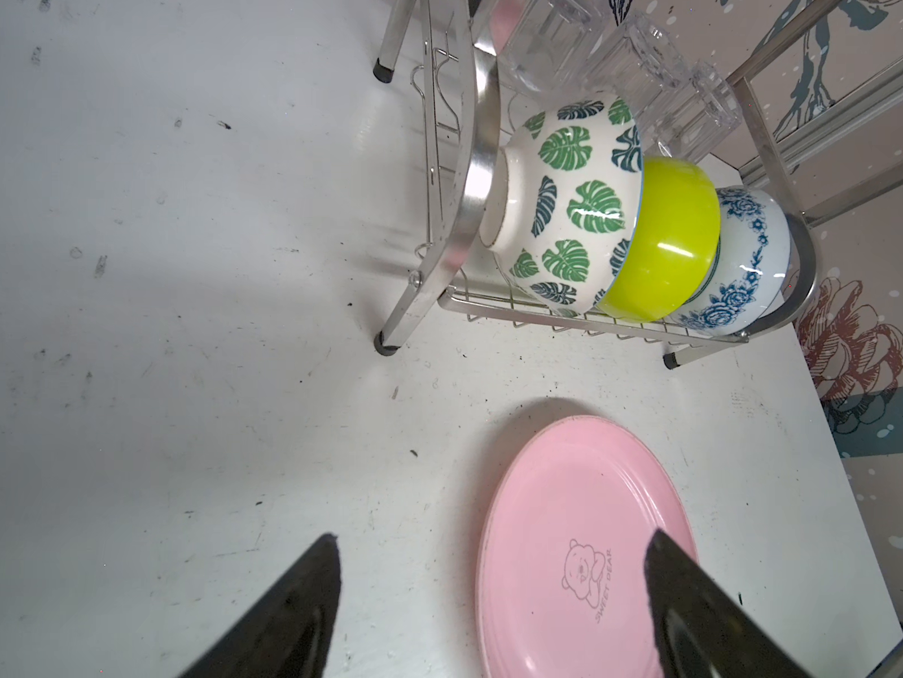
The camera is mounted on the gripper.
**To push the blue-patterned bowl at (743, 283) off the nearer of the photo's left and right edges, which side of it do I poke, right or left?**
left

**Starting from the middle of the photo, should the arm slide left or right to avoid the blue-patterned bowl at (743, 283)?**
left

